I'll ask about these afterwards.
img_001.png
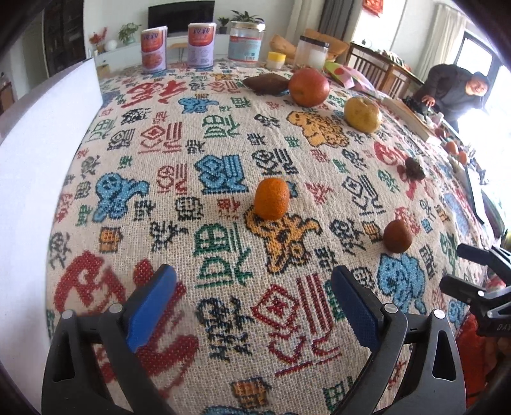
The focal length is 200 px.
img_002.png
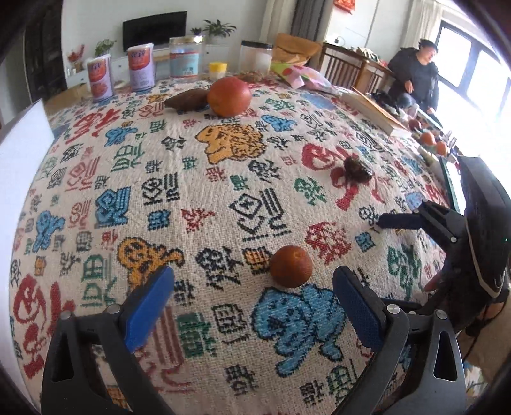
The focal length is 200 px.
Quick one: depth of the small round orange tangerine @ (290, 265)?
Around 13.1 centimeters.
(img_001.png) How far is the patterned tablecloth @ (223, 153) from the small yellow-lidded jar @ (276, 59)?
Around 39.9 centimeters.
